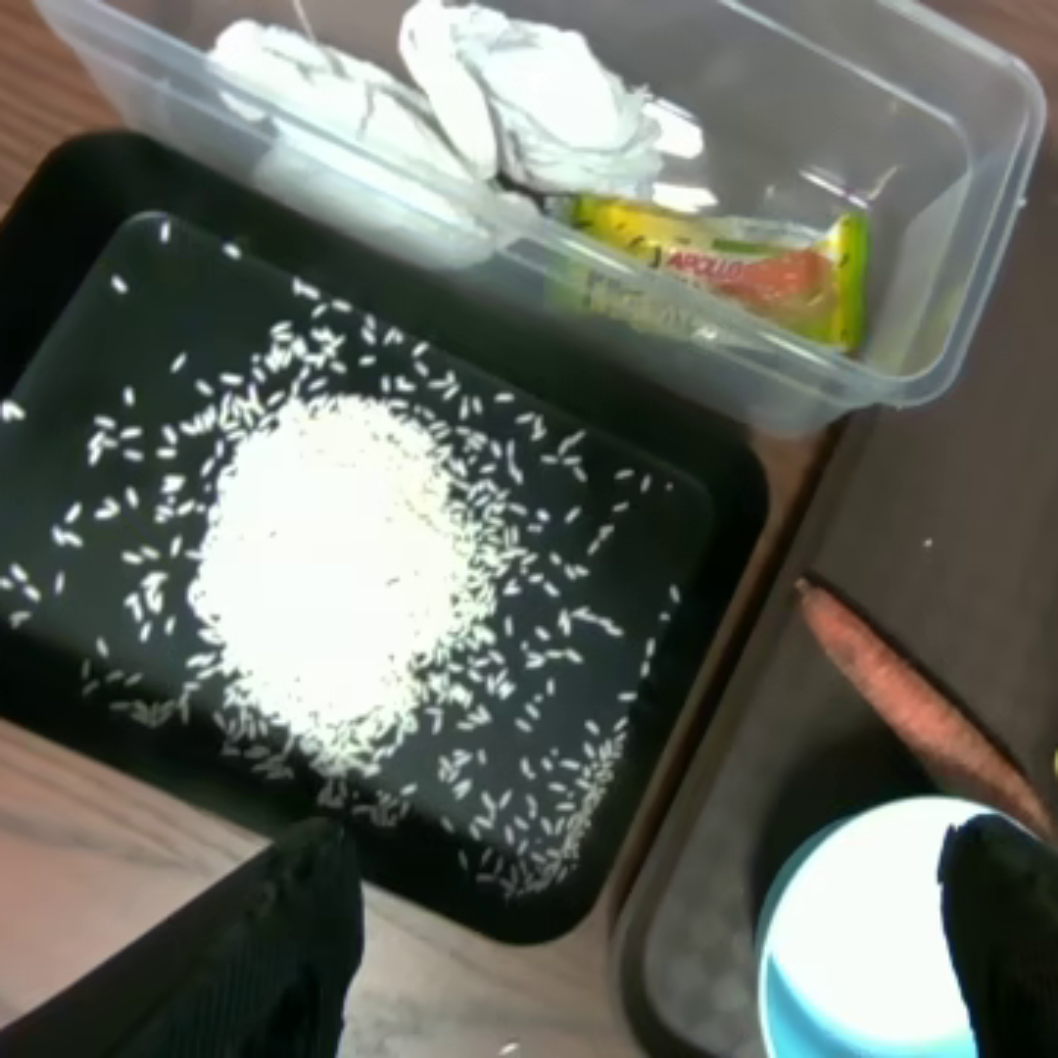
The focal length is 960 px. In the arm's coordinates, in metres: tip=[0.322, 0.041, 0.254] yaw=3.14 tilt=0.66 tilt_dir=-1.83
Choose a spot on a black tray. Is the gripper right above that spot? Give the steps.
Black tray: at (139, 265)
Spot straight below the gripper: (500, 748)
Error right in the picture: about -0.138 m
Error up in the picture: about 0.173 m
Picture right, in the arm's axes = (cos(yaw), sin(yaw)) = (cos(3.14), sin(3.14)) = (-1.000, 0.002)
Picture up, in the arm's axes = (-sin(yaw), cos(yaw)) = (-0.002, -1.000)
Move = error right * picture right + error up * picture up = -0.138 * (-1.000, 0.002) + 0.173 * (-0.002, -1.000) = (0.138, -0.173) m
New position = tip + move = (0.322, 0.041) + (0.138, -0.173) = (0.460, -0.132) m
Length of the move = sqrt(0.138^2 + (-0.173)^2) = 0.221 m
Lined up (within 0.02 m)? 0.221 >= 0.02, so no
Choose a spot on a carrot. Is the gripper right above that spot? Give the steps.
Carrot: at (921, 715)
Spot straight below the gripper: (500, 748)
Error right in the picture: about 0.153 m
Error up in the picture: about 0.012 m
Picture right, in the arm's axes = (cos(yaw), sin(yaw)) = (cos(3.14), sin(3.14)) = (-1.000, 0.002)
Picture up, in the arm's axes = (-sin(yaw), cos(yaw)) = (-0.002, -1.000)
Move = error right * picture right + error up * picture up = 0.153 * (-1.000, 0.002) + 0.012 * (-0.002, -1.000) = (-0.153, -0.012) m
New position = tip + move = (0.322, 0.041) + (-0.153, -0.012) = (0.169, 0.029) m
Length of the move = sqrt((-0.153)^2 + (-0.012)^2) = 0.153 m
Lined up (within 0.02 m)? 0.153 >= 0.02, so no
